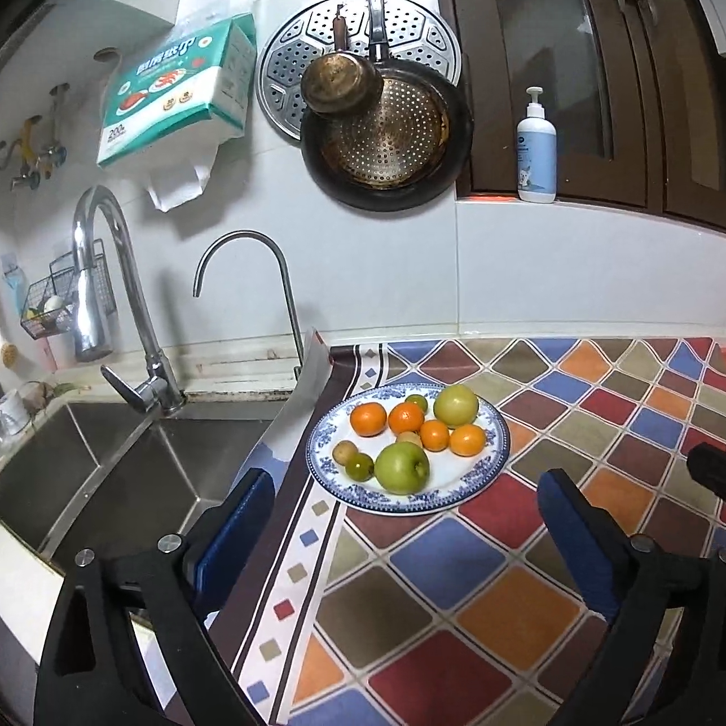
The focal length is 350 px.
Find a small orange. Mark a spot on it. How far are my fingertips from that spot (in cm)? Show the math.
Where the fingertips would meet: at (405, 466), depth ≈ 13.1 cm
Small orange: at (367, 419), depth ≈ 38.0 cm
Ahead = object depth − fingertip depth = 38.0 − 13.1 = 24.9 cm
Right of the fingertips ≈ -4.2 cm
Down from the fingertips ≈ 1.3 cm
Straight-line distance = √(ahead² + right² + down²) = √(24.9² + (-4.2)² + 1.3²) = 25.3 cm
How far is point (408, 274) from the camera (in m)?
0.497
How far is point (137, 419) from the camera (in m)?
0.483
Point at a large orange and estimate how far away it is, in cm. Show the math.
Location: (408, 416)
Edge pixels: (387, 419), (423, 415)
Size in the image = √((423 − 387)² + (419 − 415)²) = 36 px
Actual size ≈ 3.9 cm
Depth = focal length × actual size / size in the image = 350 × 3.9 / 36 = 37.9 cm
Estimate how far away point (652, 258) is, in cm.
45.4
